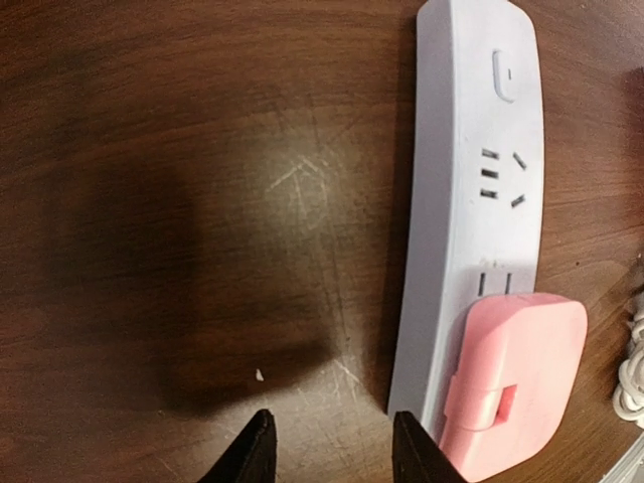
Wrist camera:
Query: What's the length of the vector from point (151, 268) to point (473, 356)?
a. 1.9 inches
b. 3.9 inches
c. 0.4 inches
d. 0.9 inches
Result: b.
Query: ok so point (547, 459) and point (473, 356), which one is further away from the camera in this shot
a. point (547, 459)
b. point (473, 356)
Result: a.
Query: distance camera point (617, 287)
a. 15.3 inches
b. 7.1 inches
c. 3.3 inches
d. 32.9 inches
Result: b.
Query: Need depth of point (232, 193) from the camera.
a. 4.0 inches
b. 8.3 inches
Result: a.
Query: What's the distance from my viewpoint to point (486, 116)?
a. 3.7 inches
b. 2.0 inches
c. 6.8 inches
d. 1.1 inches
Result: a.
